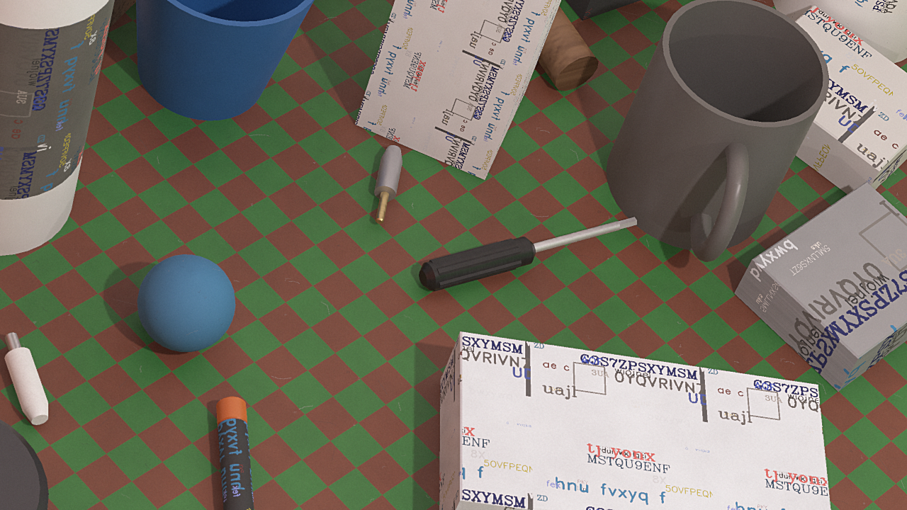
pixel (639, 414) camera distance ... 117 cm.
viewer distance to the box at (836, 286) ... 126 cm.
the plug at (26, 380) range from camera ... 114 cm.
distance the box at (836, 286) to the mug at (706, 149) ... 9 cm.
depth of the mug at (706, 149) ... 123 cm.
deeper object, pixel (869, 60) vs pixel (774, 426) ... Pixel (869, 60).
pixel (185, 76) distance from viewpoint ... 123 cm.
lens-to-pixel (311, 409) distance ... 118 cm.
